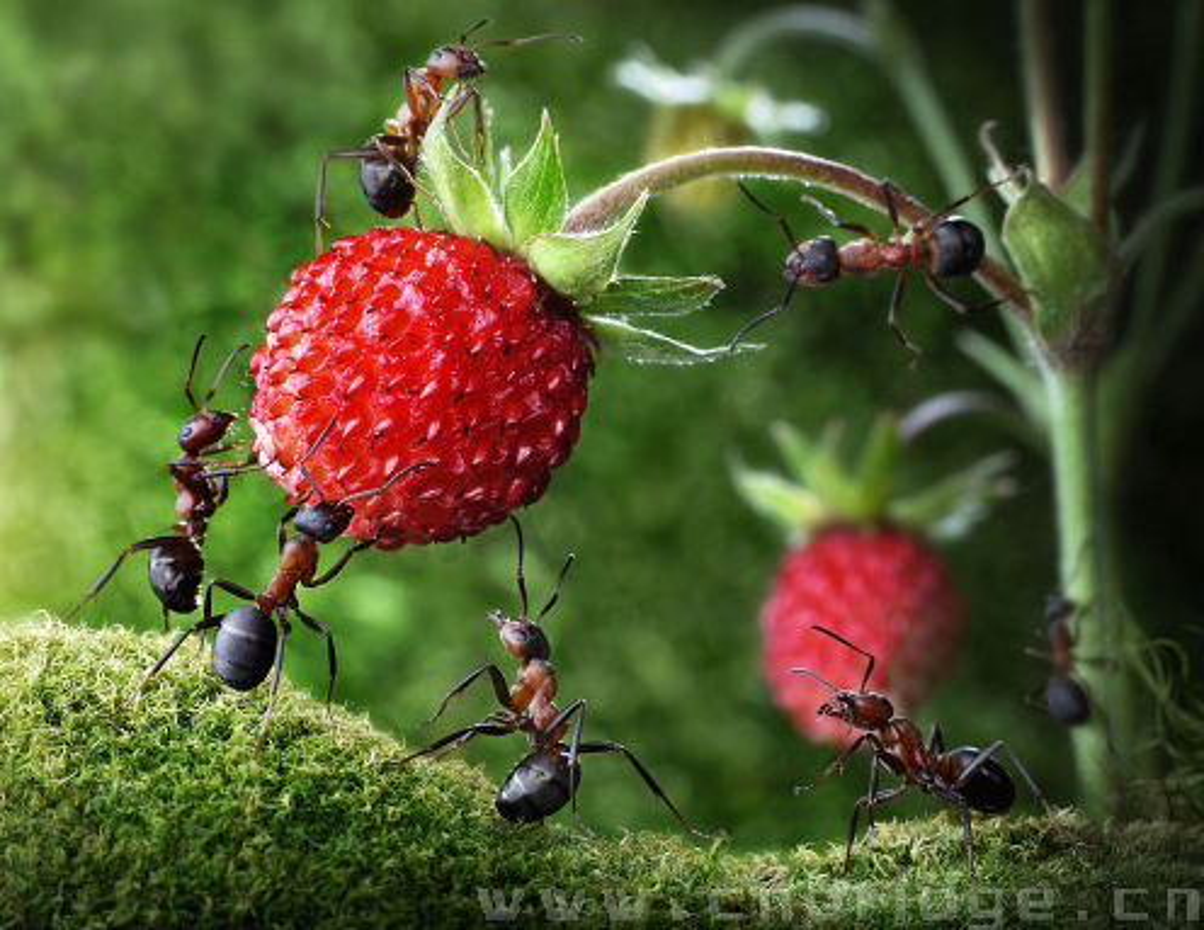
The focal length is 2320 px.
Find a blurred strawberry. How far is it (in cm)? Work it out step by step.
Pixel: (860, 574)
Opposite edges: (841, 741), (882, 418)
Size in the image = sqrt((882 - 841)^2 + (741 - 418)^2) = 326 px
True size: about 1.7 cm
Distance from the camera = focal length * true size / size in the image = 2320 * 1.7 / 326 = 12.1 cm
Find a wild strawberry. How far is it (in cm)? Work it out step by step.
Pixel: (450, 350)
Opposite edges: (280, 481), (639, 205)
Size in the image = sqrt((639 - 280)^2 + (481 - 205)^2) = 453 px
True size: about 1.6 cm
Distance from the camera = focal length * true size / size in the image = 2320 * 1.6 / 453 = 8.2 cm
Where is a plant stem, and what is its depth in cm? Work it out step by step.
Pixel: (782, 171)
Opposite edges: (583, 200), (1025, 292)
Size in the image = sqrt((1025 - 583)^2 + (292 - 200)^2) = 451 px
True size: about 1.6 cm
Distance from the camera = focal length * true size / size in the image = 2320 * 1.6 / 451 = 8.2 cm
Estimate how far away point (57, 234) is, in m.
0.134
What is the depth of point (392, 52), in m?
0.141
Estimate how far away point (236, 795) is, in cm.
7.2
